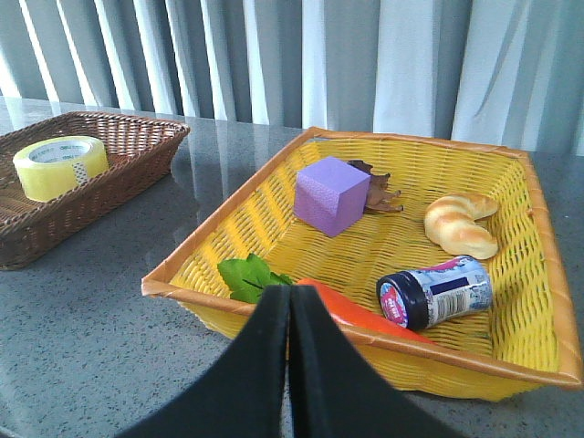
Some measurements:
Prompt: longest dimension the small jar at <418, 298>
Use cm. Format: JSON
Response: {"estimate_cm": 8.9}

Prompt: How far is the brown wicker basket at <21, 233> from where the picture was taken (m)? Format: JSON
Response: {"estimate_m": 0.443}

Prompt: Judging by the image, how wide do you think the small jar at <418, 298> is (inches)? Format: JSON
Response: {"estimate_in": 1.7}

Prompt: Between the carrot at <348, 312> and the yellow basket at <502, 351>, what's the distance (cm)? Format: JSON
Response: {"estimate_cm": 11.8}

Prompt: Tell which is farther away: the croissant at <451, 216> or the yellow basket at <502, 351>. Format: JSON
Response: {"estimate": "croissant"}

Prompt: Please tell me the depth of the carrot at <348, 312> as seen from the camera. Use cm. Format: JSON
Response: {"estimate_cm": 33.6}

